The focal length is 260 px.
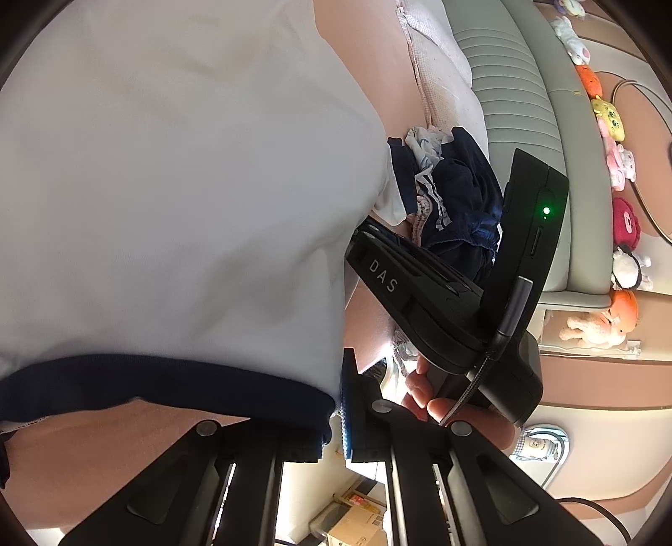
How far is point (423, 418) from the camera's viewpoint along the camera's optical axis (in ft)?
0.46

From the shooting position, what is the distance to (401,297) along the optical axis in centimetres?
10.8

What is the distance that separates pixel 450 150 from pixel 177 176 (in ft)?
1.31

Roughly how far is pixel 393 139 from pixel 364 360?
270 mm

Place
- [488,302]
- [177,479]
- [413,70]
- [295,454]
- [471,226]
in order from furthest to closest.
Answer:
[413,70]
[471,226]
[488,302]
[295,454]
[177,479]

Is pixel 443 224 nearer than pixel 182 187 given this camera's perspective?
No

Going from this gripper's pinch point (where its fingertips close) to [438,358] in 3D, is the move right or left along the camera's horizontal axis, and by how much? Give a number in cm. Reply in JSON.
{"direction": "right", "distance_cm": 4.4}

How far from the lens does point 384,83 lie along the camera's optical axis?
270mm

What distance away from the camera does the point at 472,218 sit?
278mm

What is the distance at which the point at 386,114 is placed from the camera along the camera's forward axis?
0.890ft

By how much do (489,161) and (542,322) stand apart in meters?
0.58

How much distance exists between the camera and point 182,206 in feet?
0.29

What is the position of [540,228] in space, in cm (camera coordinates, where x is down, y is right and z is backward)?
(-2.4, 8.5, -7.9)

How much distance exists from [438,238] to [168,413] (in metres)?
0.29

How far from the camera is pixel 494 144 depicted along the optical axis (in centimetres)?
62.1

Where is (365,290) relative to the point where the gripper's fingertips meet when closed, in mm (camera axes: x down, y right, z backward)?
(-31, 30, -107)

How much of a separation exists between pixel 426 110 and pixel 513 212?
465mm

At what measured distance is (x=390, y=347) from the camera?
0.948 ft

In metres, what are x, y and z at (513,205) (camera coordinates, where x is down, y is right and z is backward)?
(-0.034, 0.077, -0.087)

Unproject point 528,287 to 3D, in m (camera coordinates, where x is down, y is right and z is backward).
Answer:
(0.000, 0.079, -0.083)

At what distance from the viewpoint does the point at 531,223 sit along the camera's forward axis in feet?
0.27

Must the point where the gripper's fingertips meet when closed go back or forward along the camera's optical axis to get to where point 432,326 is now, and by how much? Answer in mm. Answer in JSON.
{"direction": "back", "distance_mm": 33}

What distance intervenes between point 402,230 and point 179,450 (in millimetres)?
296

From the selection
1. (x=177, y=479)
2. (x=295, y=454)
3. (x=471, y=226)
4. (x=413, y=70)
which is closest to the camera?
(x=177, y=479)

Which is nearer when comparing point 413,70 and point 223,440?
point 223,440

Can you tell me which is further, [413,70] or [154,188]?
[413,70]

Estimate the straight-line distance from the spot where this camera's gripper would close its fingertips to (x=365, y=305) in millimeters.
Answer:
115
